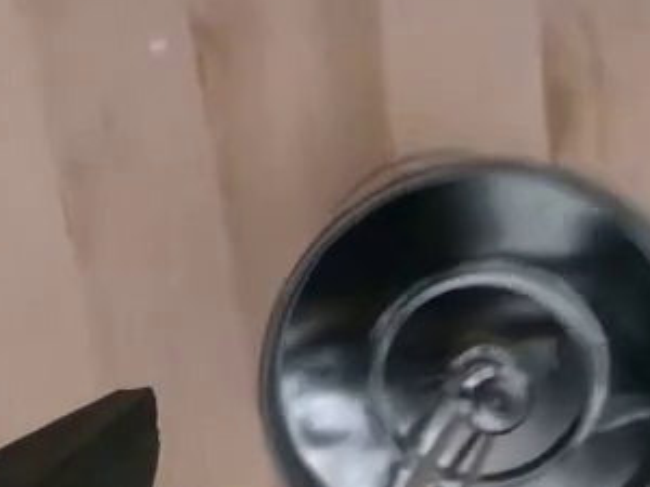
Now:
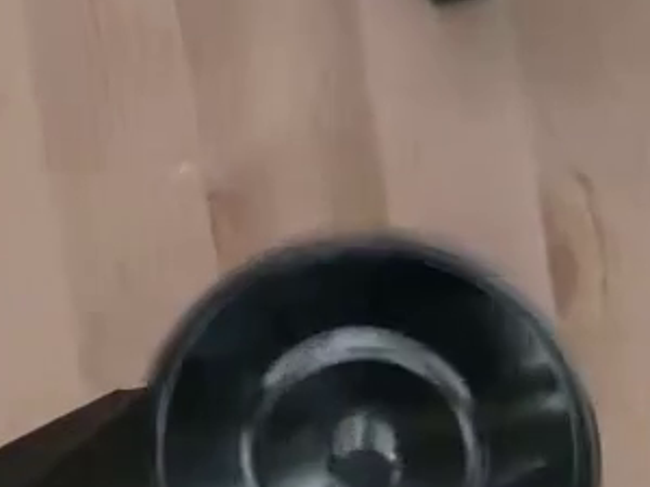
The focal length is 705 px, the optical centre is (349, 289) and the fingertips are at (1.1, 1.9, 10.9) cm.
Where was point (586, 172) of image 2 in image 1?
[587, 7]
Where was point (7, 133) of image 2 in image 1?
out of view
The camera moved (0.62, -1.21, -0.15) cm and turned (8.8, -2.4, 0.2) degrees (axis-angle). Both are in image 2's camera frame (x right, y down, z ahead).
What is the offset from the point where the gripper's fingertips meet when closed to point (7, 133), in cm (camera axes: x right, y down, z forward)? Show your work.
Same point in image 1: out of view, so can't triangulate
Estimated depth ≈ 20.8 cm
Right of the camera = (x − centre x) × depth ÷ focal length = (7 − 349) × 20.8 ÷ 705 = -10.1 cm
Down from the camera = (y − centre y) × depth ÷ focal length = (133 − 289) × 20.8 ÷ 705 = -4.6 cm
Offset = (right, down, depth) − fingertips = (-10.1, -4.6, 20.8) − (1.1, 1.9, 10.9) = (-11.2, -6.5, 9.9) cm
Would the fingertips close on that exact spot? no
